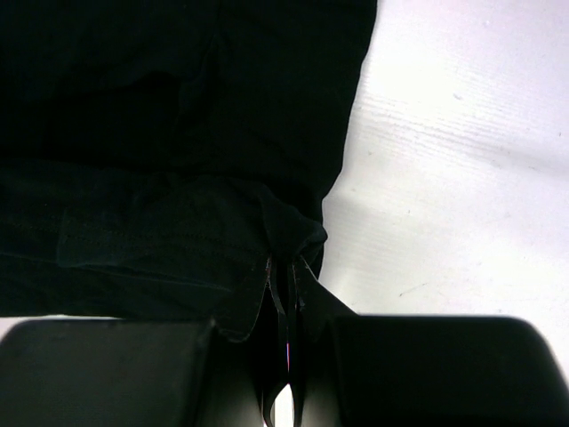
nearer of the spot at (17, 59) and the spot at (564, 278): The spot at (17, 59).
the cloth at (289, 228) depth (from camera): 21.1 centimetres.
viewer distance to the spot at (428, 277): 25.3 centimetres.
